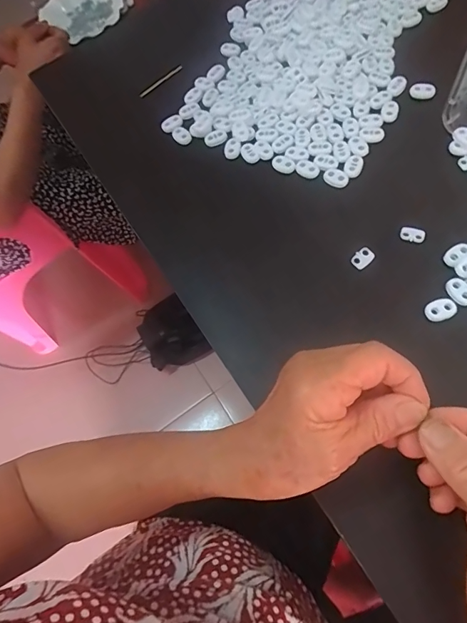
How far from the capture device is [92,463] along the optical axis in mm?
303

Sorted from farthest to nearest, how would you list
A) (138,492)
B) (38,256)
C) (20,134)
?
(38,256), (20,134), (138,492)

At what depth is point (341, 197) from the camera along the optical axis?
365mm

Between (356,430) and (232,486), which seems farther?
(232,486)

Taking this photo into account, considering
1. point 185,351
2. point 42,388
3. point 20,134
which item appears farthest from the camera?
point 42,388

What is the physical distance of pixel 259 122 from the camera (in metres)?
0.400

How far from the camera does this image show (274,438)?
218 mm

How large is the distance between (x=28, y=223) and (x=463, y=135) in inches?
30.18

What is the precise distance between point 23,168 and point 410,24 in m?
0.637

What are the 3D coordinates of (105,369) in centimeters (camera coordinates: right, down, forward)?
(-35.4, 16.1, 116.3)

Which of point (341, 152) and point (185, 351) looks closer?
point (341, 152)

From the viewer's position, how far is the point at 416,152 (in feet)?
1.180

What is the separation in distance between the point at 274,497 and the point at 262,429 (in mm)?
38

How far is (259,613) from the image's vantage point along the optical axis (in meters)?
0.320

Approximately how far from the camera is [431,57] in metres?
0.387

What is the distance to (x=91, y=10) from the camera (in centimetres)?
93.6

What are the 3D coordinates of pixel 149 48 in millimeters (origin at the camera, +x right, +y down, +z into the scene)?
(-122, -385, 598)

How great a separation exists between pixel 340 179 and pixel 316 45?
0.562 ft

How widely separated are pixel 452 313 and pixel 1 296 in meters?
1.037

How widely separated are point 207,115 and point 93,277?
2.394ft

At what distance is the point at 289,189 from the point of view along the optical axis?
37.6 cm

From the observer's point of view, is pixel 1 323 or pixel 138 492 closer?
pixel 138 492

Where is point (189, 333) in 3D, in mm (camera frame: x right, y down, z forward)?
(-115, 59, 1089)
